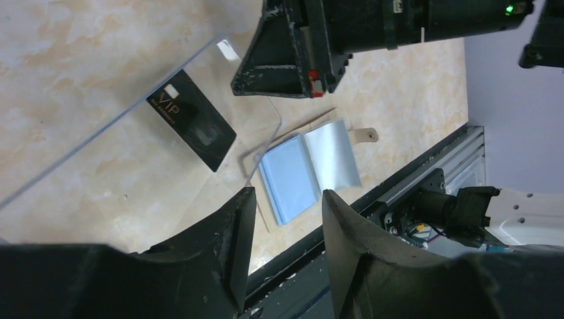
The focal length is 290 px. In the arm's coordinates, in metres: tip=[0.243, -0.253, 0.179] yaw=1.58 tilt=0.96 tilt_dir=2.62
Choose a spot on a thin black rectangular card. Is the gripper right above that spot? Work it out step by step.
Thin black rectangular card: at (179, 101)
Where the gripper would land: (187, 167)
Error right in the picture ≈ -0.010 m
Error up in the picture ≈ 0.062 m
Picture right, in the arm's axes = (cos(yaw), sin(yaw)) = (cos(1.58), sin(1.58)) = (-0.009, 1.000)
Picture up, in the arm's axes = (-sin(yaw), cos(yaw)) = (-1.000, -0.009)
Move = error right × picture right + error up × picture up = -0.010 × (-0.009, 1.000) + 0.062 × (-1.000, -0.009) = (-0.062, -0.011) m
Goal = tip + move = (0.243, -0.253) + (-0.062, -0.011) = (0.181, -0.264) m
Distance to move = √((-0.062)² + (-0.011)²) = 0.063 m
Lined up (within 0.02 m)? 0.063 ≥ 0.02, so no
